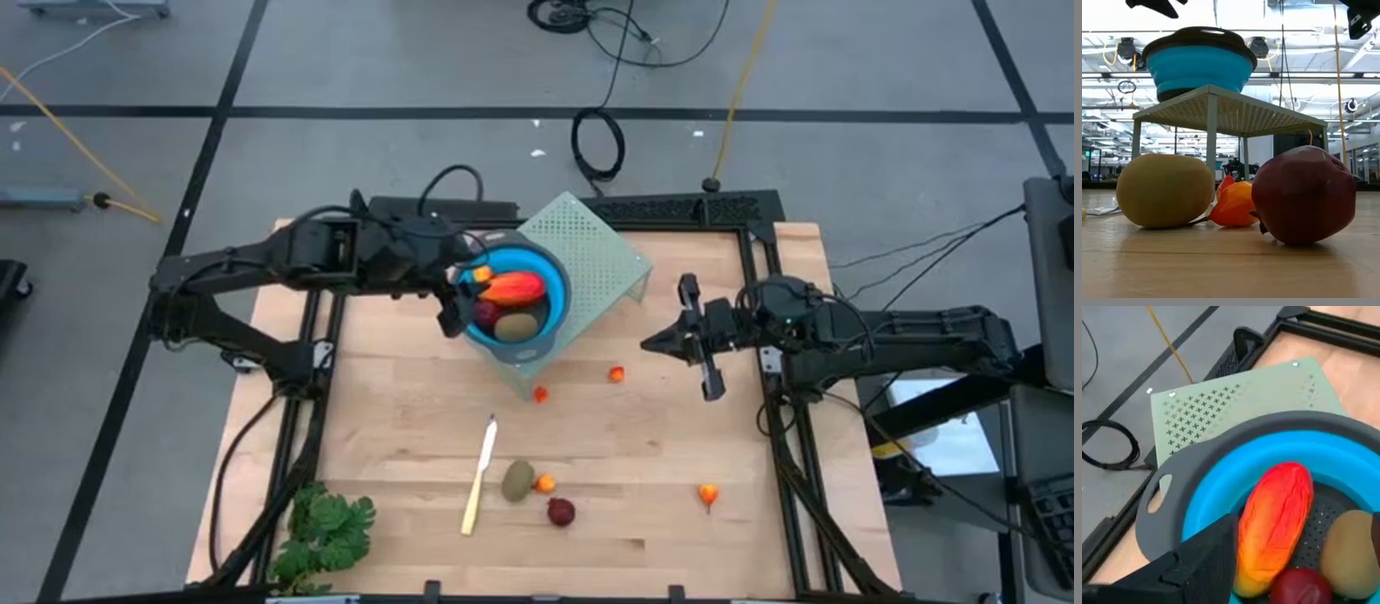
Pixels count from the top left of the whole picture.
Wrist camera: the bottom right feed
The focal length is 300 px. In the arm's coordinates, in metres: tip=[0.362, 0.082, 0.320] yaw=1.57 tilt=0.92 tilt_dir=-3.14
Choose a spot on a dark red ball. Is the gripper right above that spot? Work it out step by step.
Dark red ball: pixel (1300, 595)
Spot straight below the gripper: (1293, 590)
Offset right in the image ≈ 0.004 m
Offset up in the image ≈ -0.004 m
Image right, in the arm's axes = (cos(yaw), sin(yaw)) = (cos(1.57), sin(1.57)) = (0.001, 1.000)
Image up, in the arm's axes = (-sin(yaw), cos(yaw)) = (-1.000, 0.001)
Move = offset right × image right + offset up × image up = 0.004 × (0.001, 1.000) + (-0.004) × (-1.000, 0.001) = (0.004, 0.004) m
Goal = tip + move = (0.362, 0.082) + (0.004, 0.004) = (0.366, 0.086) m
Distance to move = √(0.004² + 0.004²) = 0.006 m
Lined up (within 0.02 m)? 0.006 < 0.02, so yes
